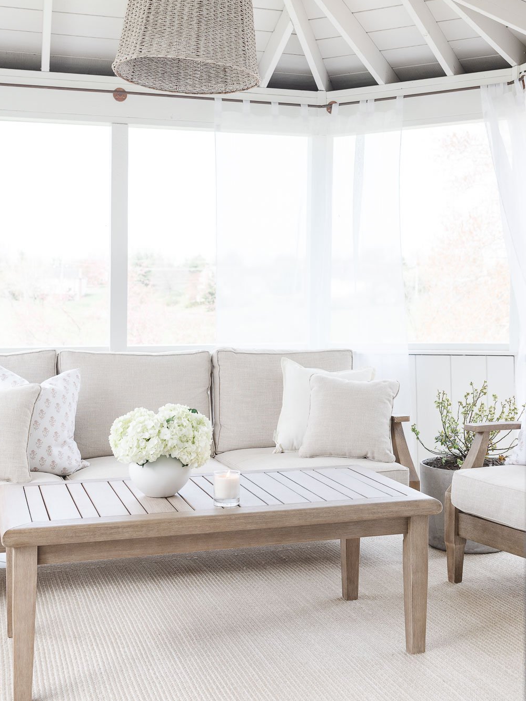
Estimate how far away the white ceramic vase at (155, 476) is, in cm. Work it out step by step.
Edges: (131, 480), (190, 468)
True size ≈ 20.6 cm
Apparent size = √((190 - 131)² + (480 - 468)²) = 60 px
Focal length ≈ 770 px
Depth = focal length × true size / apparent size = 770 × 20.6 / 60 = 264.4 cm
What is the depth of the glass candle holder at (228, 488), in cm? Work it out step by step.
Edges: (228, 469), (228, 507)
True size ≈ 12.3 cm
Apparent size = 507 - 469 = 38 px
Depth = focal length × true size / apparent size = 770 × 12.3 / 38 = 249.2 cm
